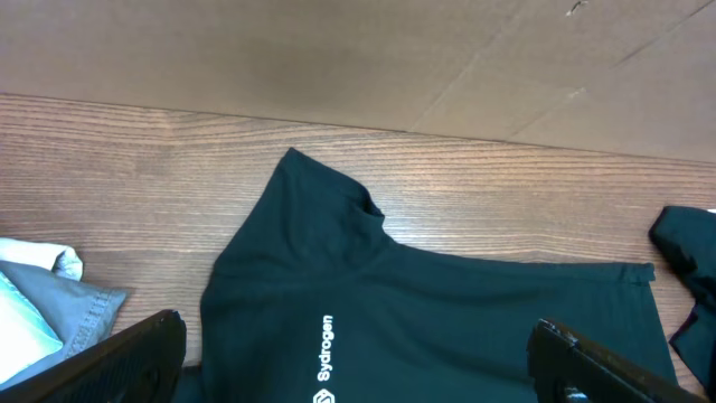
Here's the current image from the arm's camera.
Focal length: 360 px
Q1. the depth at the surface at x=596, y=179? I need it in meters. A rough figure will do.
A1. Looks like 0.53 meters.

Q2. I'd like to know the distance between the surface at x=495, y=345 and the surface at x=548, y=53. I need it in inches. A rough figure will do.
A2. Just about 13 inches.

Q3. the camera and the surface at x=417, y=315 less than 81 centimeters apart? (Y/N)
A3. Y

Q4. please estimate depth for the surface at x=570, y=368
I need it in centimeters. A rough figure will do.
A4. About 8 centimeters from the camera.

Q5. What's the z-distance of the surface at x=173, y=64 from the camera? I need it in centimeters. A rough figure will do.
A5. That's 33 centimeters.

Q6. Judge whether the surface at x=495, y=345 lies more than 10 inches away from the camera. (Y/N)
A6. Y

